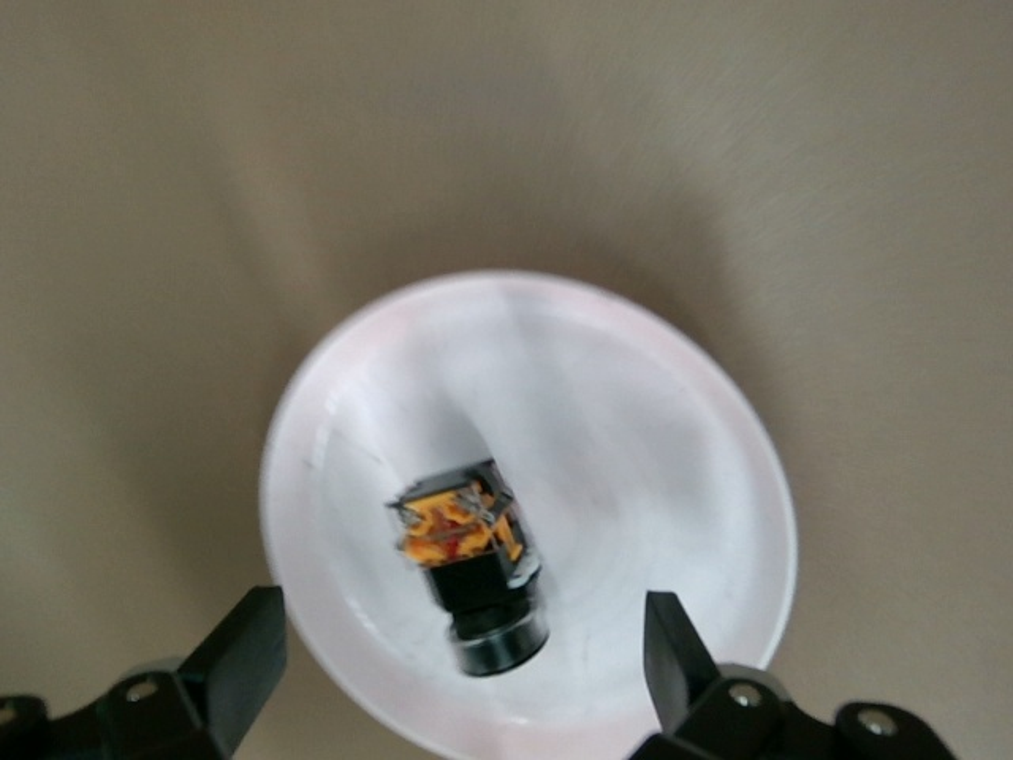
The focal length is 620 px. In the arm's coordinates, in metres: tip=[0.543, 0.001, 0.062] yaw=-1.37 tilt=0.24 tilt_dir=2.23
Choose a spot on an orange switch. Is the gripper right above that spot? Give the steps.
Orange switch: pixel (470, 562)
Spot straight below the gripper: (494, 554)
Offset right in the picture ≈ -0.008 m
Offset up in the picture ≈ -0.003 m
Picture right, in the arm's axes = (cos(yaw), sin(yaw)) = (cos(-1.37), sin(-1.37)) = (0.199, -0.980)
Picture up, in the arm's axes = (-sin(yaw), cos(yaw)) = (0.980, 0.199)
Move = offset right · picture right + offset up · picture up = -0.008 · (0.199, -0.980) + (-0.003) · (0.980, 0.199) = (-0.005, 0.007) m
Goal = tip + move = (0.543, 0.001) + (-0.005, 0.007) = (0.538, 0.008) m
Length of the move = √((-0.005)² + 0.007²) = 0.009 m
Lined up (within 0.02 m)? 0.009 < 0.02, so yes
